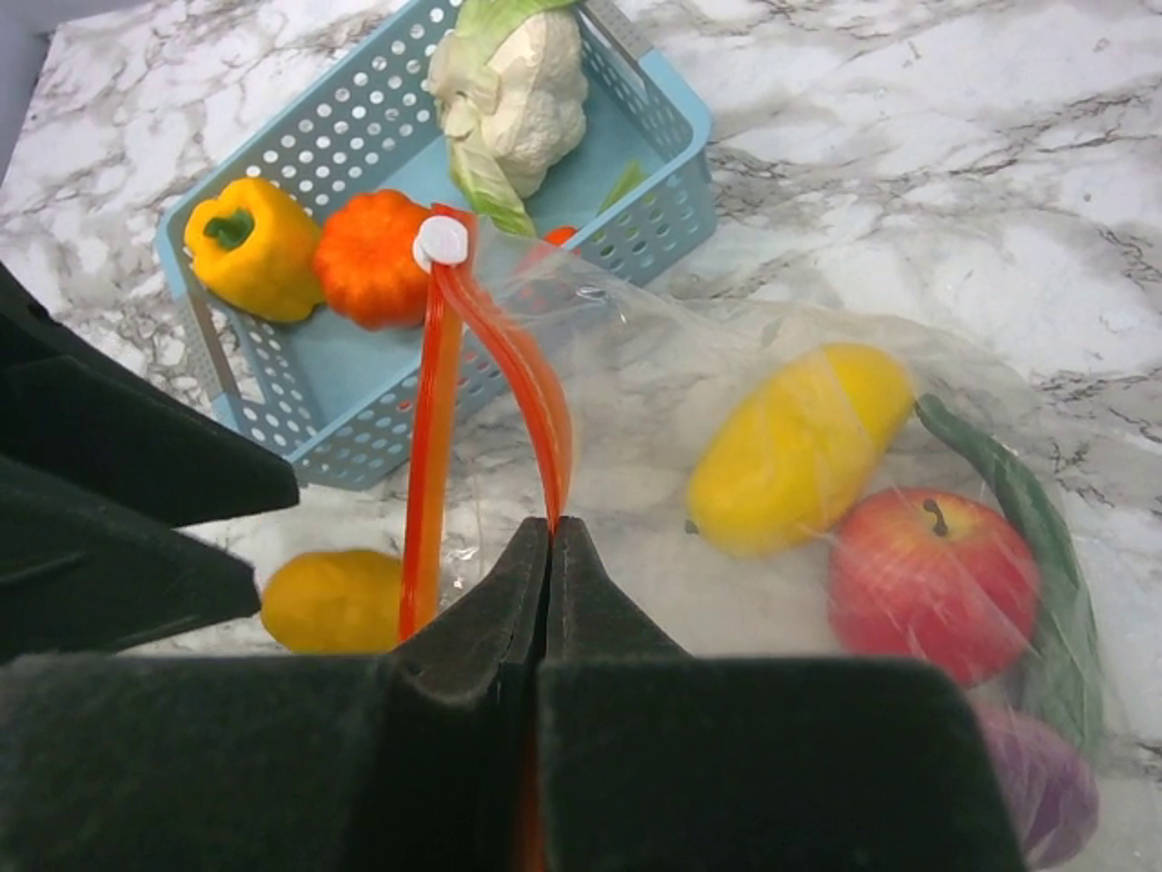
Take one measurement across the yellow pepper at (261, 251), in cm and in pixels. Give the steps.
Real span ≈ 7.3 cm
Opposite edges: (218, 295), (302, 210)
Apparent span = √((302 − 218)² + (295 − 210)²) = 120 px
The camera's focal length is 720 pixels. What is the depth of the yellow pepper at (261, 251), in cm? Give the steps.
Depth = focal length × real span / apparent span = 720 × 7.3 / 120 = 43.8 cm
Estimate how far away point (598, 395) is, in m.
0.399
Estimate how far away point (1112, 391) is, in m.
0.316
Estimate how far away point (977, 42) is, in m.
0.377
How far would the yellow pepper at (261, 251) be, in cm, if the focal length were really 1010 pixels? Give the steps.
Depth = focal length × real span / apparent span = 1010 × 7.3 / 120 = 61.4 cm
